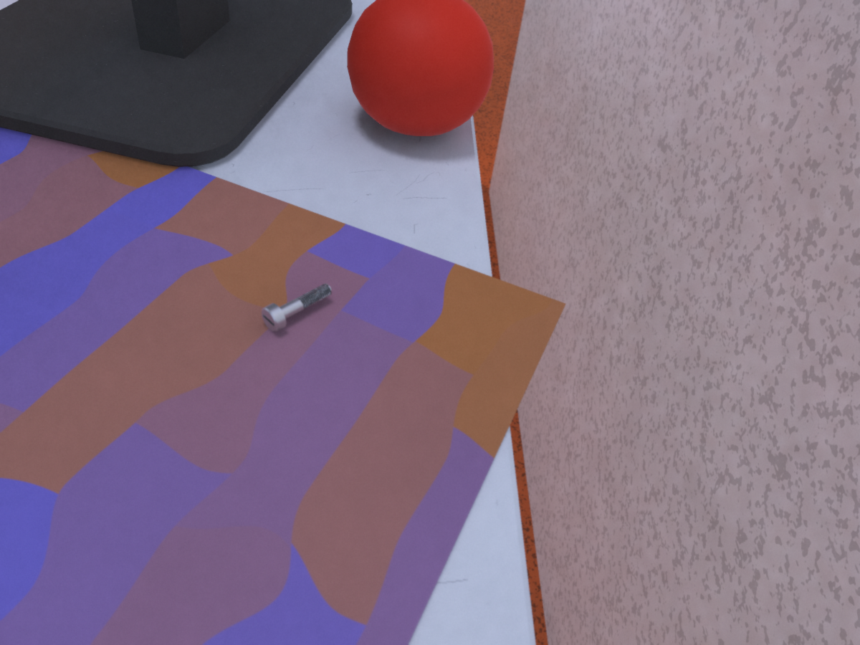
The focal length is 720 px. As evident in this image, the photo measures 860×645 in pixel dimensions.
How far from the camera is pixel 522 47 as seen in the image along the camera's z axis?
1.438 metres

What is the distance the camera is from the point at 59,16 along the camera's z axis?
15.62 inches

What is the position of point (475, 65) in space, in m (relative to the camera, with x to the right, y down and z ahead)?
(0.021, -0.118, 0.329)

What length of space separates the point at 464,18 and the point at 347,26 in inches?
6.05

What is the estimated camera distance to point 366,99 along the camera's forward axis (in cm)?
34.0

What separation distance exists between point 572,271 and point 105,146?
2.426 ft

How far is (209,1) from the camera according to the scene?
0.388 metres

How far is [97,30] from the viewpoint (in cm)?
39.0

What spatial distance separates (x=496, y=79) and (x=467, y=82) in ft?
6.490

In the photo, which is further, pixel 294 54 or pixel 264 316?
pixel 294 54

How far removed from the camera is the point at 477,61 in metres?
0.329

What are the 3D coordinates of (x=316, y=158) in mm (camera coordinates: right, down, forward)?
(-54, -78, 343)

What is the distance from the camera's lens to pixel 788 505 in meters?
0.454

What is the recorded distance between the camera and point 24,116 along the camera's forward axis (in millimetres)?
323

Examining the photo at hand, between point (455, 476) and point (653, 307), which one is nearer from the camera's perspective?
point (455, 476)

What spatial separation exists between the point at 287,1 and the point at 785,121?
33.7 cm

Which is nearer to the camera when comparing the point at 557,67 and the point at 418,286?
the point at 418,286
